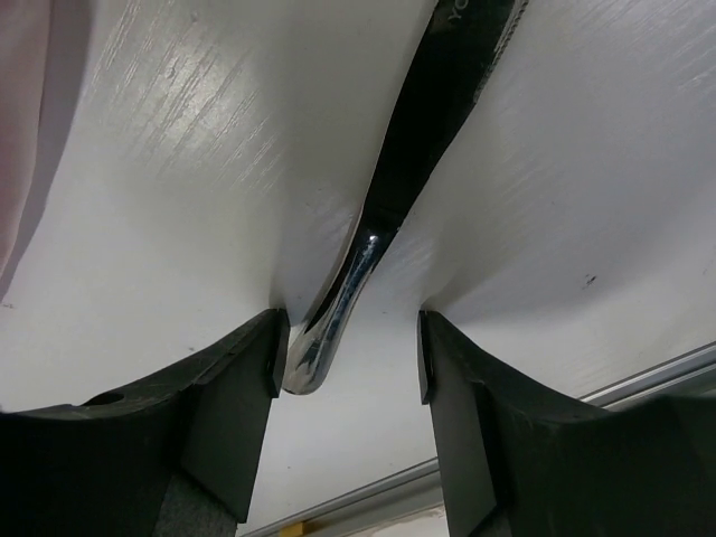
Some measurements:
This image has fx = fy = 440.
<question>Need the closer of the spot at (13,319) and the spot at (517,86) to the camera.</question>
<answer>The spot at (517,86)</answer>
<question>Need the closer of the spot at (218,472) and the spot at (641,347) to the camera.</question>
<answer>The spot at (218,472)</answer>
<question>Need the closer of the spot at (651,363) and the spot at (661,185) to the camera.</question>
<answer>The spot at (661,185)</answer>
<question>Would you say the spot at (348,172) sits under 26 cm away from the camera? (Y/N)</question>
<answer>Y</answer>
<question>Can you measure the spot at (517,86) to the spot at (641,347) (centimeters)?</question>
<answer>11.2 cm</answer>
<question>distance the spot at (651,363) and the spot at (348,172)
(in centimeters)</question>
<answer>13.5 cm</answer>
